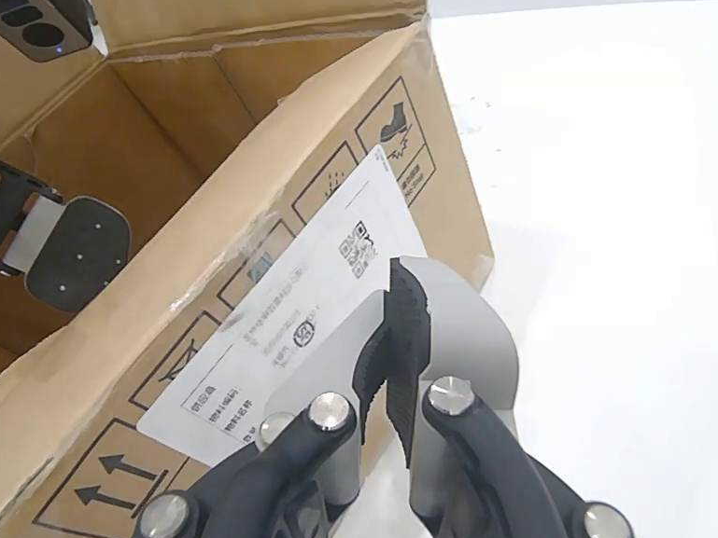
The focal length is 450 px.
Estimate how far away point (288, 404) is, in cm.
9.3
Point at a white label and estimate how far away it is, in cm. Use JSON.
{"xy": [210, 411], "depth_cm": 14.8}
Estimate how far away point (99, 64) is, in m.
0.307
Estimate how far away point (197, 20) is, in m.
0.252
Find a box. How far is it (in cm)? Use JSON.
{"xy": [268, 34], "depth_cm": 22.8}
